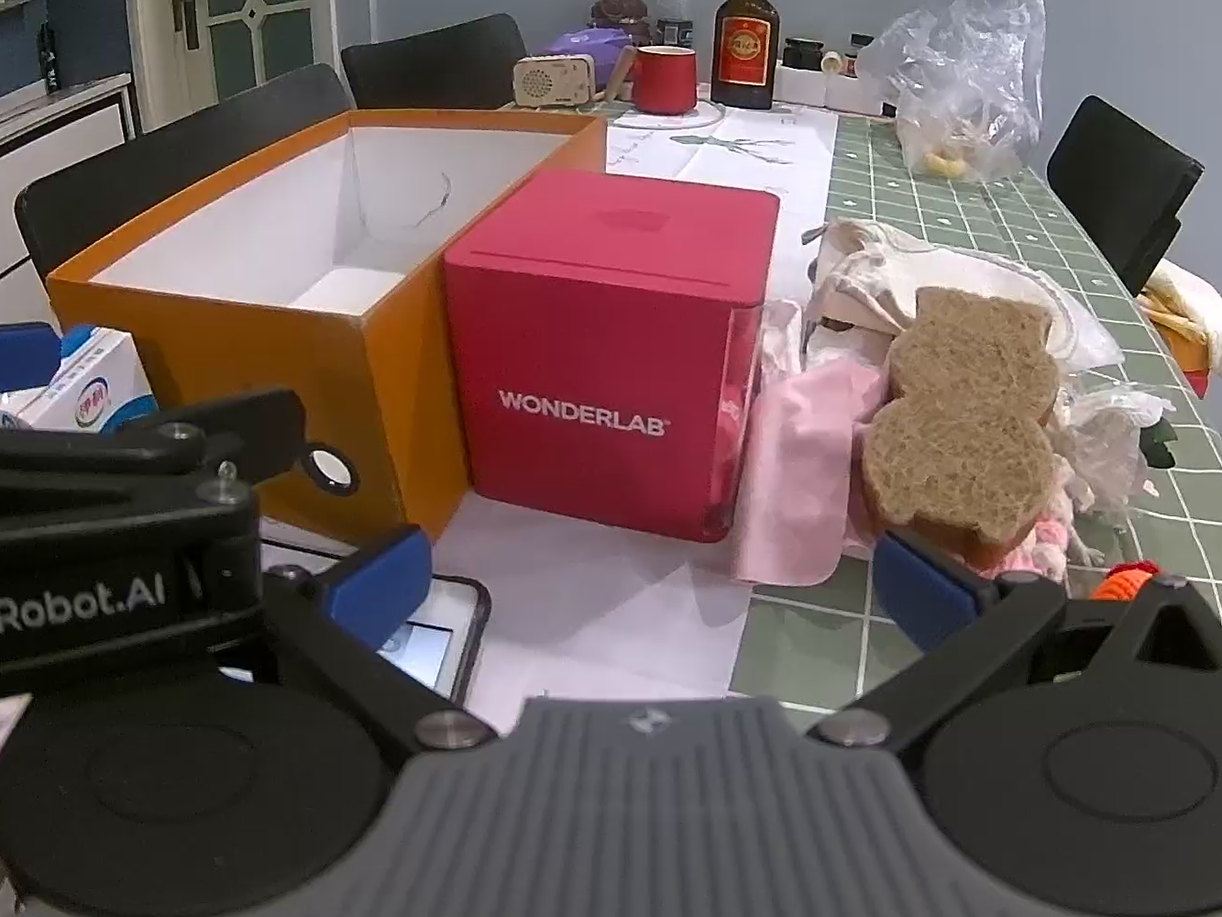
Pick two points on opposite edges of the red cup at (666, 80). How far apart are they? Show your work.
Physical span ~ 8.6 cm
Opposite edges: (633, 80), (696, 80)
Span in the image = 696 - 633 = 63 px
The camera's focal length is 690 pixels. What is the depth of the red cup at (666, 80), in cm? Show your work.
Depth = focal length * physical span / span in the image = 690 * 8.6 / 63 = 94.2 cm
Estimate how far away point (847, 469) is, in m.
0.264
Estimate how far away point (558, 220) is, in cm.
27.3
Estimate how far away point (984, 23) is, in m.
0.838
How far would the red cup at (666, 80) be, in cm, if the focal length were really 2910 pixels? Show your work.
Depth = focal length * physical span / span in the image = 2910 * 8.6 / 63 = 397.2 cm
